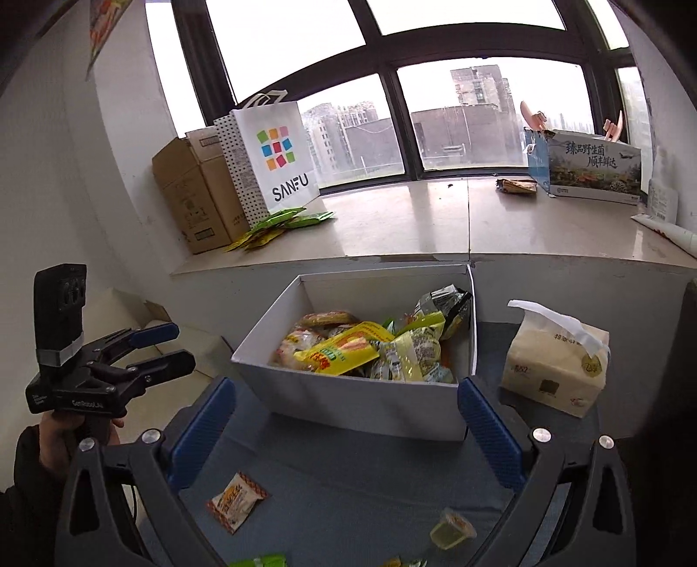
1. What's the straight distance from the white box at pixel (370, 404) over to the spot at (497, 375)?
1) 42.0 cm 2) 8.8 cm 3) 19.3 cm
3
2. Out of the blue-grey table at pixel (348, 479) and the spot at (336, 436), which one is the farther away?
1) the spot at (336, 436) 2) the blue-grey table at pixel (348, 479)
1
3. Which is farther from the spot the photo was taken from, the spot at (478, 312) or the white box at pixel (370, 404)?
1) the spot at (478, 312) 2) the white box at pixel (370, 404)
1
4. Depth to the small orange packet at pixel (235, 501), please.
1) 114.1 cm 2) 53.2 cm 3) 24.8 cm 4) 11.6 cm
3
